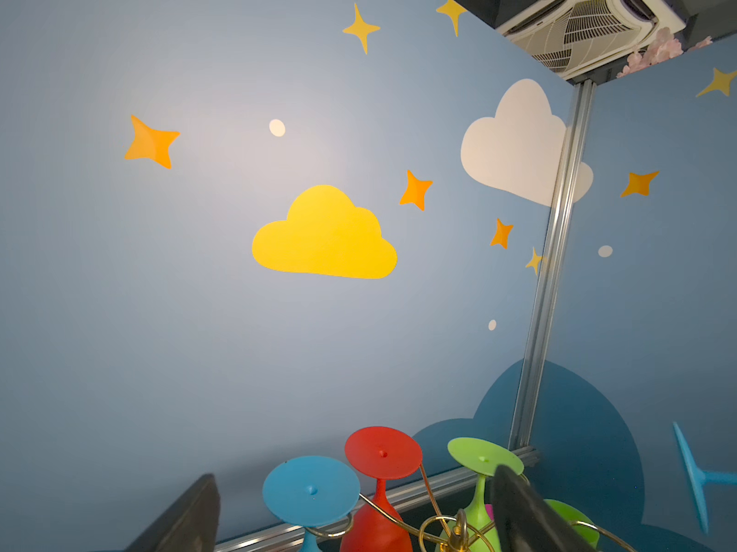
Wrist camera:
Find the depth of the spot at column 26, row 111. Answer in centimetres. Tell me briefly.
Along the camera's viewing axis, the spot at column 26, row 111 is 31 centimetres out.
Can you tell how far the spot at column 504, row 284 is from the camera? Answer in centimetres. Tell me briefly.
The spot at column 504, row 284 appears at a camera distance of 73 centimetres.
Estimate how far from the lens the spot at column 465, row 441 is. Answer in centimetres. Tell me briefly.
The camera is separated from the spot at column 465, row 441 by 35 centimetres.
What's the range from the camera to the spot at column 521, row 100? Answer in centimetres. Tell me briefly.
Looking through the camera, the spot at column 521, row 100 is about 67 centimetres away.
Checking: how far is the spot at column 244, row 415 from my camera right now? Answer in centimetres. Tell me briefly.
Measured from the camera, the spot at column 244, row 415 is 46 centimetres away.
